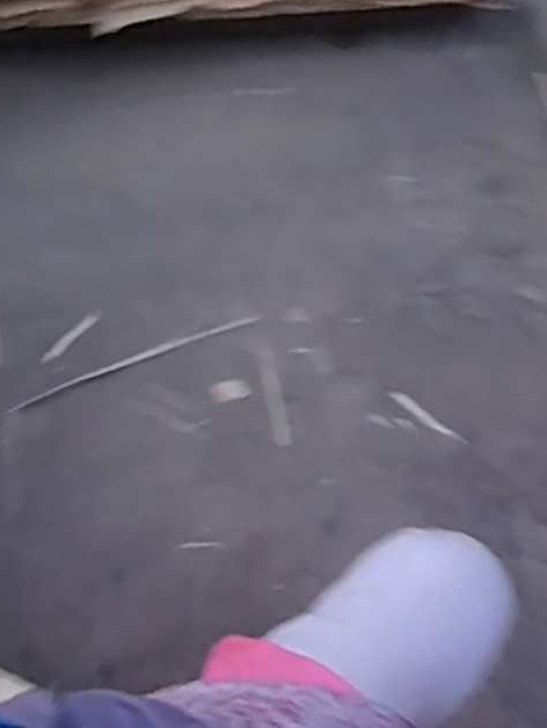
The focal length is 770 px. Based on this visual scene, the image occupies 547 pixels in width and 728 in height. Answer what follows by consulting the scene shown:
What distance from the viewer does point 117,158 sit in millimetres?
1612

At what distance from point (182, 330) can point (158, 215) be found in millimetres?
292

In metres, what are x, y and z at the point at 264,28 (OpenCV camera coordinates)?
(-0.021, -0.790, 1.763)

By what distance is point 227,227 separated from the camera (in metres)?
1.494

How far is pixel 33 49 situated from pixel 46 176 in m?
0.319

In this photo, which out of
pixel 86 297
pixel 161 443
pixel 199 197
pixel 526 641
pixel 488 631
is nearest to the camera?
pixel 488 631

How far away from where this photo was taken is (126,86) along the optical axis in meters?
1.689

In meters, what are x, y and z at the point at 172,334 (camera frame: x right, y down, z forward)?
(-0.178, -0.052, 1.343)

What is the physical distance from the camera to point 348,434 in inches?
48.39

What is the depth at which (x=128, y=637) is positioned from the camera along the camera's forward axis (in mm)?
1070

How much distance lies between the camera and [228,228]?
149.1 centimetres

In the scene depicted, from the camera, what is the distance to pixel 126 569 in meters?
1.101

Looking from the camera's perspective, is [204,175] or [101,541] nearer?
[101,541]

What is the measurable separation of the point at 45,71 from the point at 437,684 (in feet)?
5.025

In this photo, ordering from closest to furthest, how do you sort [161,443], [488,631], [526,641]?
[488,631], [526,641], [161,443]

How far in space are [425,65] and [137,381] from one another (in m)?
1.000

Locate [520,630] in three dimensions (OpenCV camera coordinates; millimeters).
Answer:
(334, 358, 1066)

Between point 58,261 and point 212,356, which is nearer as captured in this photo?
point 212,356

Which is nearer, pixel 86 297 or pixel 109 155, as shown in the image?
pixel 86 297

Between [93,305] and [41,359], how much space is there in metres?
0.140

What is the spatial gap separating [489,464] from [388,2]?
3.500 ft

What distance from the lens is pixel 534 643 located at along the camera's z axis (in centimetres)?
105.6

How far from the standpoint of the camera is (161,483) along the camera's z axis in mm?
1161
